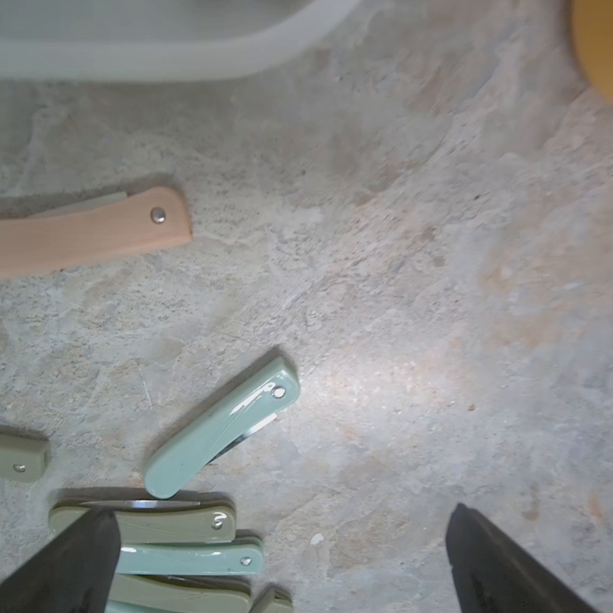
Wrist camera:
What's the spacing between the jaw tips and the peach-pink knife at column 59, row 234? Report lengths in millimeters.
126 mm from the fingertips.

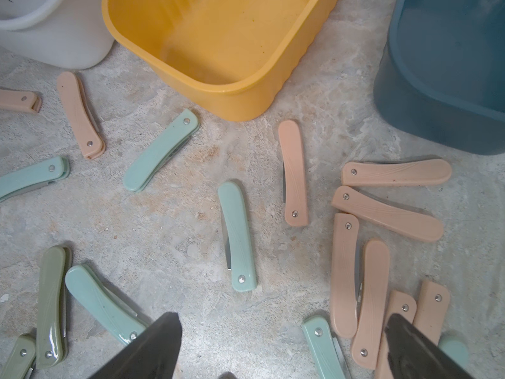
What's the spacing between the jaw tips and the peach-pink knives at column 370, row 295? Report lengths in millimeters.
121 mm from the fingertips.

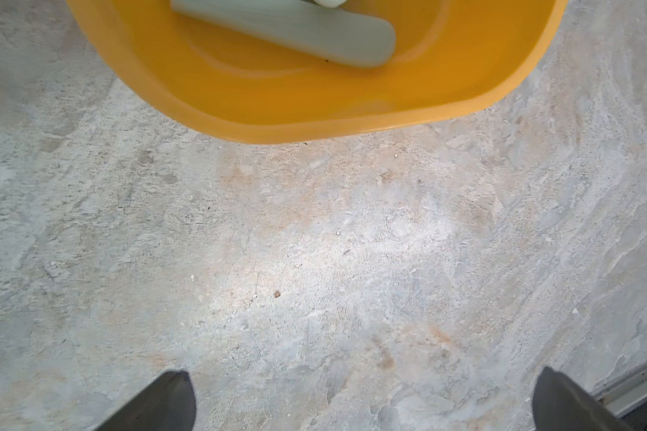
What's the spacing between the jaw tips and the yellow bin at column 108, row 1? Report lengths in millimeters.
116 mm from the fingertips.

